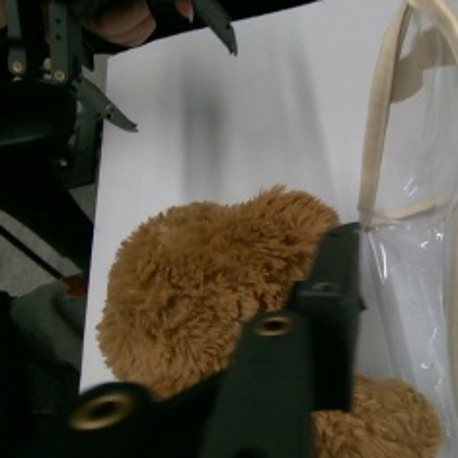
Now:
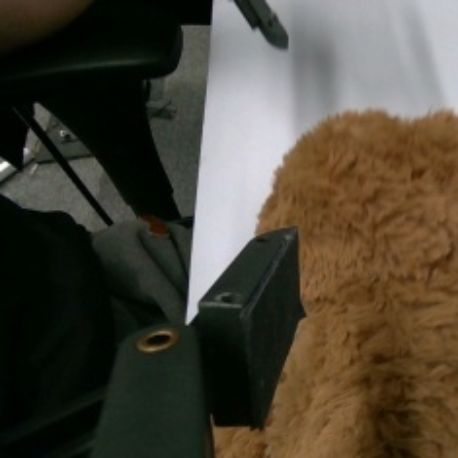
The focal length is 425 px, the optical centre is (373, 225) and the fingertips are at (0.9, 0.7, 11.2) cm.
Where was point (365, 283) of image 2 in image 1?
[169, 381]
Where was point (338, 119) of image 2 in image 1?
[158, 220]
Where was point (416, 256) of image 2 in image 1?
[212, 352]
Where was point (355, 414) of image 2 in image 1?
out of view
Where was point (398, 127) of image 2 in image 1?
[207, 225]
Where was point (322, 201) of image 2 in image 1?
[128, 311]
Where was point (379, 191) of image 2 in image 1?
[173, 299]
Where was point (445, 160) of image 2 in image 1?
[244, 255]
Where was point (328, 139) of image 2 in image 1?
[142, 246]
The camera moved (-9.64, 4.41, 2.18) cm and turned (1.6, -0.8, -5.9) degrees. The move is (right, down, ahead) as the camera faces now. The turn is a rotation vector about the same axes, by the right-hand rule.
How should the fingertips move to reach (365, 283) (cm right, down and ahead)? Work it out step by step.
In image 1: (169, 381)
Lens distortion: small
With the camera's turn undone = (169, 381) rotated by (-1.6, 0.8, 5.9) degrees = (159, 372)
Parallax in x = 159 - 365 = -206 px
Pixels from centre = 159 - 373 = -214 px
Depth = (focal length * move right - pixels from centre * move ahead) / parallax = (425 * (-9.64) - (-214) * 2.18) / (-206) = (-4097 - (-466.52)) / (-206) = -3630.48 / (-206) = 17.6 cm
Right of the camera = (x - centre x) * depth / focal length = (365 - 373) * 17.6 / 425 = -0.3 cm
Down from the camera = (y - centre y) * depth / focal length = (283 - 225) * 17.6 / 425 = 2.4 cm
From the fingertips = (right, down, depth) - fingertips = (-0.3, 2.4, 17.6) - (0.9, 0.7, 11.2) = (-1.2, 1.7, 6.4) cm
Would closing now pinch that exact spot? no
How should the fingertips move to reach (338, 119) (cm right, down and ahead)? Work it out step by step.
In image 1: (158, 220)
Lens distortion: small
With the camera's turn undone = (158, 220) rotated by (-1.6, 0.8, 5.9) degrees = (167, 210)
Parallax in x = 167 - 338 = -171 px
Pixels from centre = 167 - 373 = -206 px
Depth = (focal length * move right - pixels from centre * move ahead) / parallax = (425 * (-9.64) - (-206) * 2.18) / (-171) = (-4097 - (-449.08)) / (-171) = -3647.92 / (-171) = 21.3 cm
Right of the camera = (x - centre x) * depth / focal length = (338 - 373) * 21.3 / 425 = -1.8 cm
Down from the camera = (y - centre y) * depth / focal length = (119 - 225) * 21.3 / 425 = -5.3 cm
From the fingertips = (right, down, depth) - fingertips = (-1.8, -5.3, 21.3) - (0.9, 0.7, 11.2) = (-2.7, -6.0, 10.1) cm
Would closing now pinch that exact spot? no
